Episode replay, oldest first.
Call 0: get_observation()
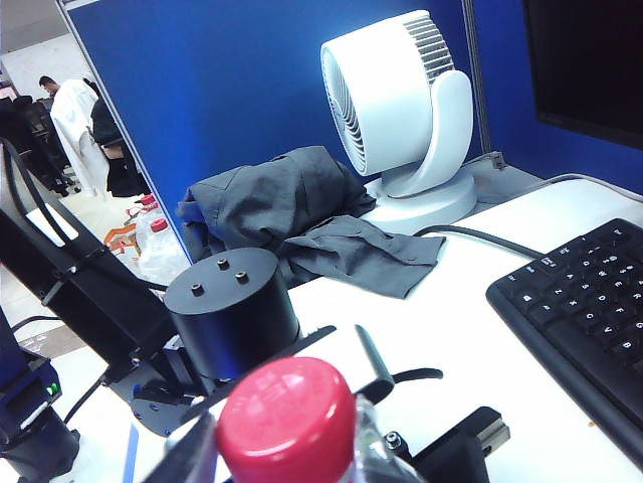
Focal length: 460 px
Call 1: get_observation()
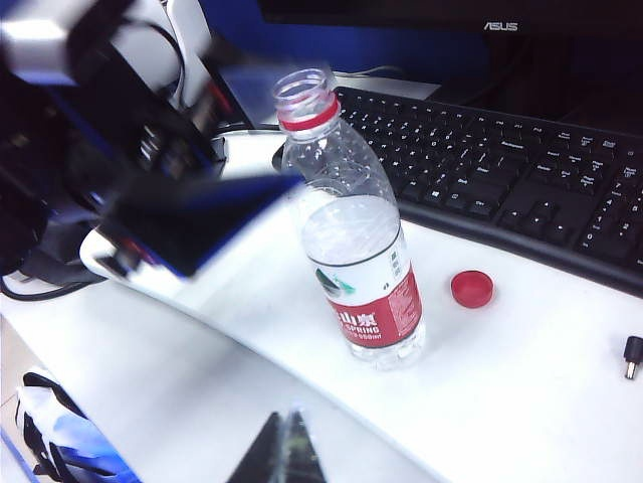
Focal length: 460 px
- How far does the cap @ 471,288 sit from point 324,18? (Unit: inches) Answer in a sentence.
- The Euclidean distance from point 324,18 to the cap @ 471,288 measures 13 in.
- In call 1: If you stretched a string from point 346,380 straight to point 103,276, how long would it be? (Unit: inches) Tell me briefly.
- As the crow flies, point 346,380 to point 103,276 is 14 in.
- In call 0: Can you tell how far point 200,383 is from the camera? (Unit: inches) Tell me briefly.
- Point 200,383 sits 10 in from the camera.
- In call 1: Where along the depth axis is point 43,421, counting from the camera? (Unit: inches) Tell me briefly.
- The camera sees point 43,421 at a depth of 37 in.
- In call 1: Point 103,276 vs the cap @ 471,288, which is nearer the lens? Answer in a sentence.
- Comparing point 103,276 and the cap @ 471,288, the smaller distance from the camera belongs to the cap @ 471,288.
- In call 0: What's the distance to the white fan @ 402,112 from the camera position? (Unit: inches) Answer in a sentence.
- Seen from the camera, the white fan @ 402,112 lies at a depth of 22 in.
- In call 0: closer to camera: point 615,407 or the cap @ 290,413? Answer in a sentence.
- In the depth comparison of point 615,407 and the cap @ 290,413, the closer one is the cap @ 290,413.
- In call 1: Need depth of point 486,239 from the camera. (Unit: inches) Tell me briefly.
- The image puts point 486,239 at a depth of 16 in.
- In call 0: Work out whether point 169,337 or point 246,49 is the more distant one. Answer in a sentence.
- Of point 169,337 and point 246,49, the one farther from the camera is point 246,49.
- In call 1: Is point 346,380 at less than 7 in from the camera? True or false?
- False
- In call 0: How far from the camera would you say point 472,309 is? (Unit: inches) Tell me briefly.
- The z-distance from the camera to point 472,309 is 18 in.
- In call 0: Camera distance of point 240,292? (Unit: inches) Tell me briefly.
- Point 240,292 appears at a camera distance of 9 in.
